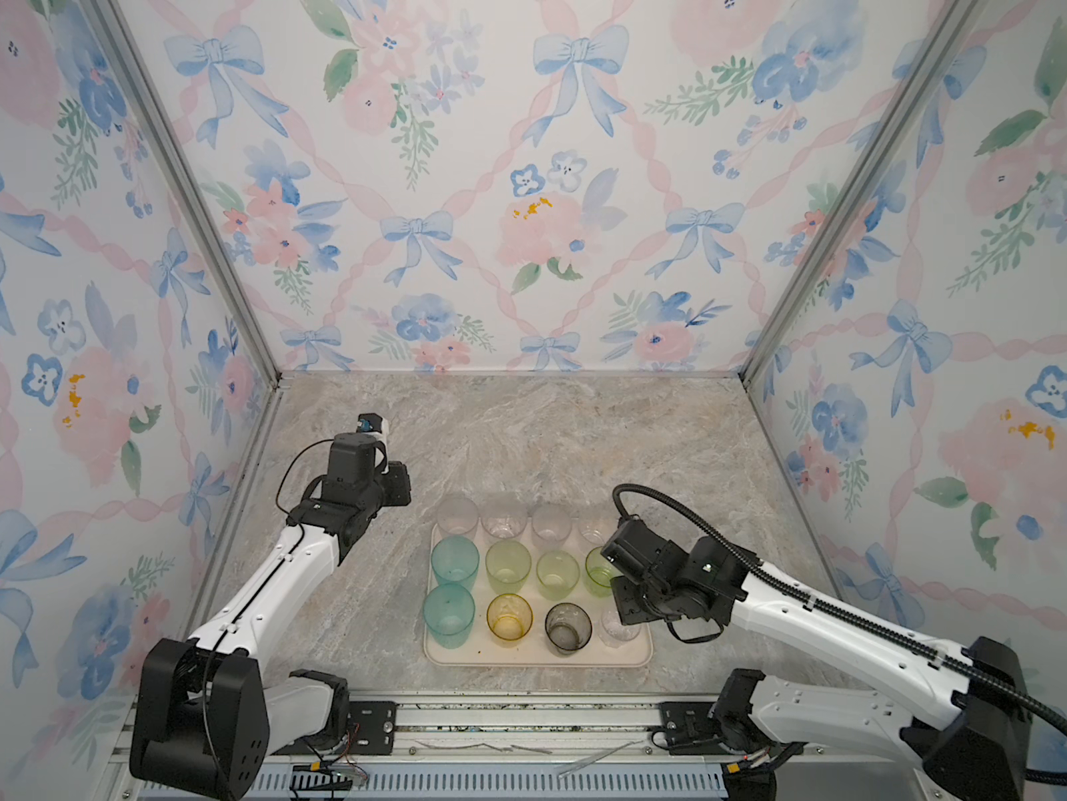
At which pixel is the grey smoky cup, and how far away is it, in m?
(568, 629), 0.845 m
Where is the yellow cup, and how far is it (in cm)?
(509, 619), 85.7 cm
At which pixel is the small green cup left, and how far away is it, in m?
(557, 574), 0.905 m
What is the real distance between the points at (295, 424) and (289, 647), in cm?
49.8
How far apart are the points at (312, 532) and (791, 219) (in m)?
1.046
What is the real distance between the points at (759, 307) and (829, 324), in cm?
16.7
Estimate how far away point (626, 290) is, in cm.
111.5
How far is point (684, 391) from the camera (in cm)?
122.4
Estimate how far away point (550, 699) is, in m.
0.796
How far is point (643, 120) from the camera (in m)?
0.850
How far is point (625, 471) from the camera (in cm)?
107.2
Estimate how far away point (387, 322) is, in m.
1.172
